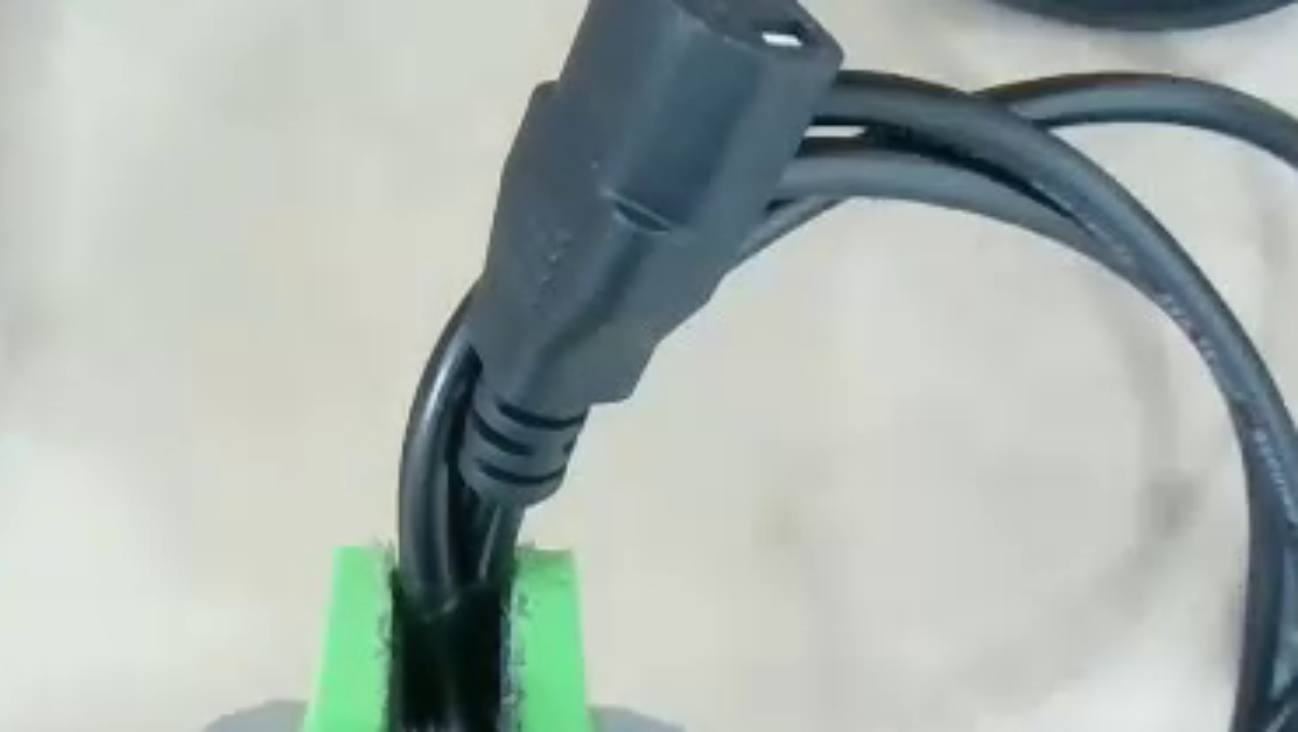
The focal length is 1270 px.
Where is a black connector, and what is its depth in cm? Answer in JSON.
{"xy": [649, 159], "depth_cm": 9.8}
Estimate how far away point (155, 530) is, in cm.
21.2
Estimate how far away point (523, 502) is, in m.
0.13
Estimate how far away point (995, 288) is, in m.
0.21
